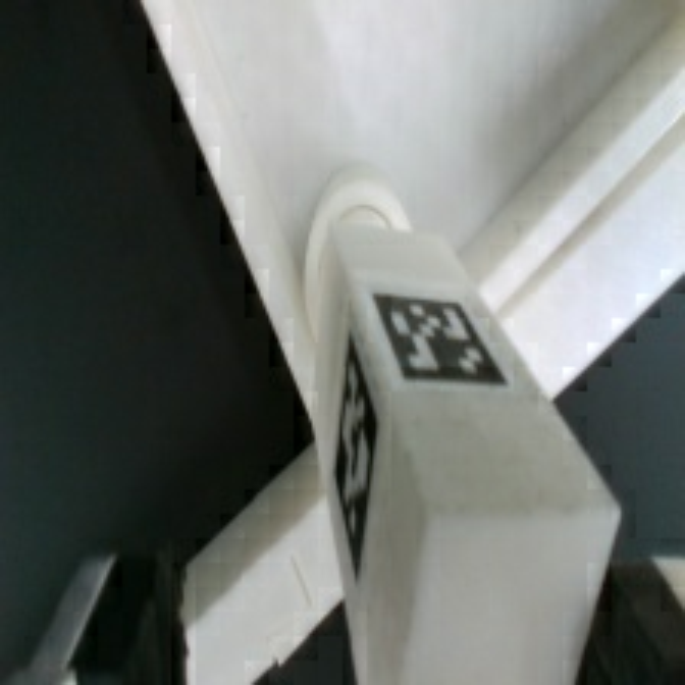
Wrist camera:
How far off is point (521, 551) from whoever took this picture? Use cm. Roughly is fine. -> 7 cm.
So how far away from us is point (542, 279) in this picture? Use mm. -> 140 mm.
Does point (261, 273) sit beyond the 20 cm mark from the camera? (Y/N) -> N.
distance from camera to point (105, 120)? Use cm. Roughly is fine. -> 16 cm.
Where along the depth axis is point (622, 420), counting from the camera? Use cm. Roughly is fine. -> 18 cm.
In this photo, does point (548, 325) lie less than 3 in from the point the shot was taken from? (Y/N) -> N.
